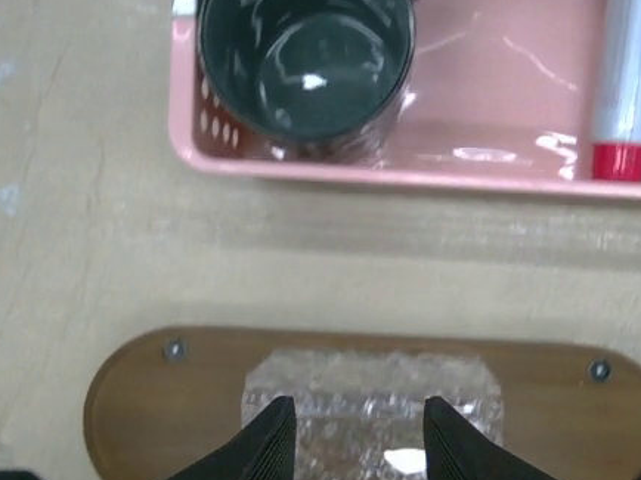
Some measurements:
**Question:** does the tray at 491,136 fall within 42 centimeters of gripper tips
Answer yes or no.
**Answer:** Yes

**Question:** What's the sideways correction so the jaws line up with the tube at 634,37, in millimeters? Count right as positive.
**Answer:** +134

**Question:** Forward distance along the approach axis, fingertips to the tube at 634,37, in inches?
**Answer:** 8.4

